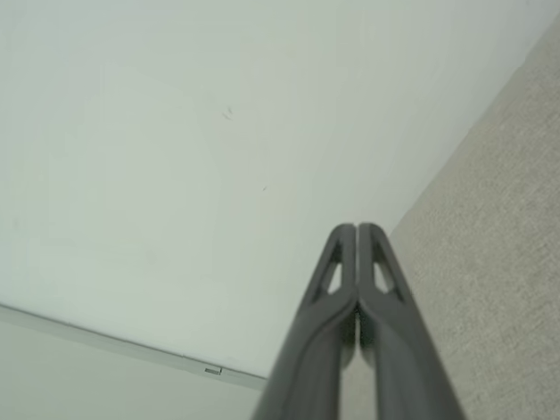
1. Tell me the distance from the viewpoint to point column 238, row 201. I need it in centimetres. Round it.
Around 75 cm.
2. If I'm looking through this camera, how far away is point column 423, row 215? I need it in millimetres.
Around 432 mm.
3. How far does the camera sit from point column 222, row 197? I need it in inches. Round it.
Around 30 in.
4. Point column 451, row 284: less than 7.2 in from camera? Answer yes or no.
No.
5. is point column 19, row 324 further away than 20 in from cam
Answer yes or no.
Yes.
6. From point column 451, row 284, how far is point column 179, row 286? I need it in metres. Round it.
Around 0.69 m.
